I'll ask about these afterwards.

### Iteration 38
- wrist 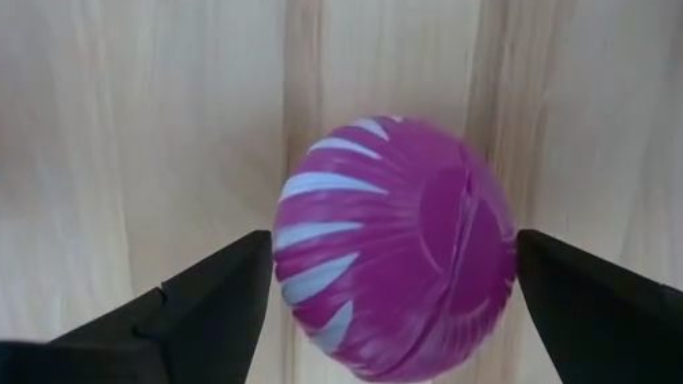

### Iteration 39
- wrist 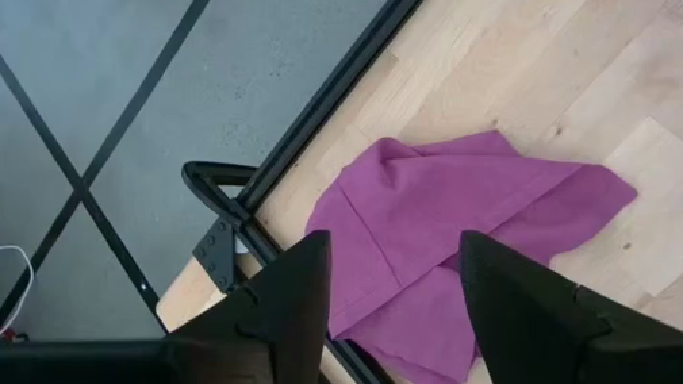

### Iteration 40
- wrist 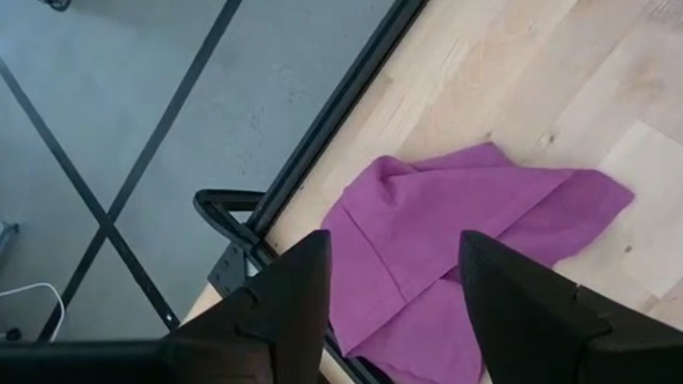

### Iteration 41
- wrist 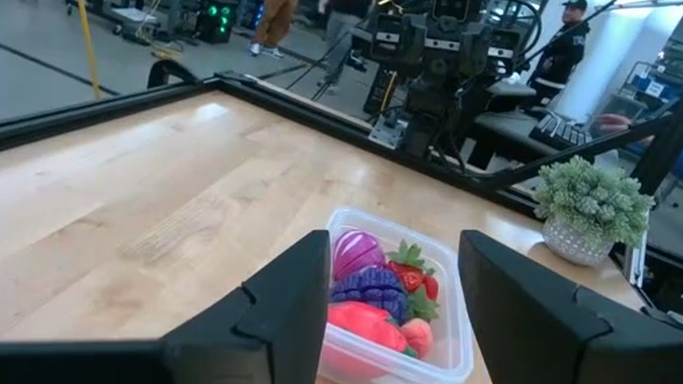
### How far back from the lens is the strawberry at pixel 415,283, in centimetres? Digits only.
36

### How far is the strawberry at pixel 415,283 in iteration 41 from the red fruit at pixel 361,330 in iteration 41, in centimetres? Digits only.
9

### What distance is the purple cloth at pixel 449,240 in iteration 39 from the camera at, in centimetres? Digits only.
35

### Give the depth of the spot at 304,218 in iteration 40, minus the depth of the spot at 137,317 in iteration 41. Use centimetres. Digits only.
17

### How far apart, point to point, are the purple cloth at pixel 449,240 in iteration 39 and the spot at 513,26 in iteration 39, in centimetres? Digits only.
19

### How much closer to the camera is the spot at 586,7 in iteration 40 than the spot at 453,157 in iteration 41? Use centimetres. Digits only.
46

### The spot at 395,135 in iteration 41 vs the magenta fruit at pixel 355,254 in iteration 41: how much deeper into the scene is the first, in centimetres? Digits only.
43

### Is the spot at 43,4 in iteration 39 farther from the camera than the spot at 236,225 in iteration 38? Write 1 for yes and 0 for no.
1

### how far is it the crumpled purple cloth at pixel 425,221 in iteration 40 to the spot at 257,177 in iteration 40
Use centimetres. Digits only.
126

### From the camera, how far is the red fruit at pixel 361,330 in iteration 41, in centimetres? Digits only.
28

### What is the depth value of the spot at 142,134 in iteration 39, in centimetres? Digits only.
176

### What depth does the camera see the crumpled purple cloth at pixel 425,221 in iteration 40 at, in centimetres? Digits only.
37

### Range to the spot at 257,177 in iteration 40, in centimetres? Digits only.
157

